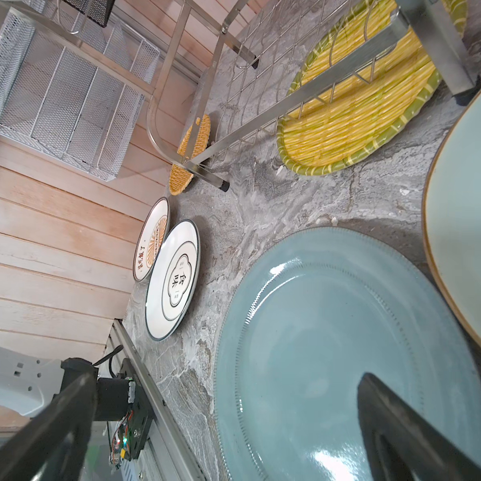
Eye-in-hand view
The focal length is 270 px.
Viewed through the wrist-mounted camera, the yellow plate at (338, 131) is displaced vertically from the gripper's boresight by 2 inches up.
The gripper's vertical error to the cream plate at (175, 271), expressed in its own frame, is 7 inches down.
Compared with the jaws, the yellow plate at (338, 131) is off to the right.
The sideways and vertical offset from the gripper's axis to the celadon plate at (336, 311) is 3 inches to the right and 2 inches down.
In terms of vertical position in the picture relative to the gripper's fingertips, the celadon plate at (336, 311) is further up.
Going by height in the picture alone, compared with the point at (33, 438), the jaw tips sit higher.
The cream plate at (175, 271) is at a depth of 20 inches.
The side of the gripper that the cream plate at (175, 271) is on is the left.
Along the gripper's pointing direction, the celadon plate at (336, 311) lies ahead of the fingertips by 4 inches.
